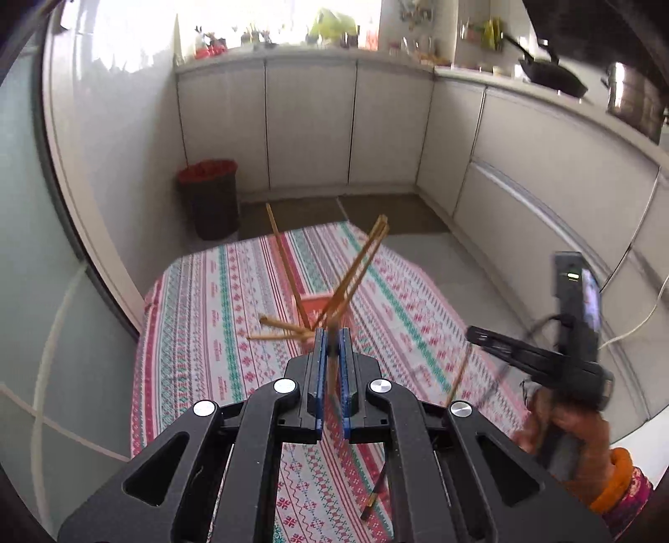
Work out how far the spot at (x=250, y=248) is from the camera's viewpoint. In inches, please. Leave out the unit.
22.5
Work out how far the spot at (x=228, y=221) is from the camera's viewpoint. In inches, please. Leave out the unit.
40.3
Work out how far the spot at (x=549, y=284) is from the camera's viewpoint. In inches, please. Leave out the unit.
23.9
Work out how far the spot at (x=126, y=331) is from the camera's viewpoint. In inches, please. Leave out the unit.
14.5
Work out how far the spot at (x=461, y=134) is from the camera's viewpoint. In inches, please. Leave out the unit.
35.3
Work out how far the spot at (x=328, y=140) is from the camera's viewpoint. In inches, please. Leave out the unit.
43.4
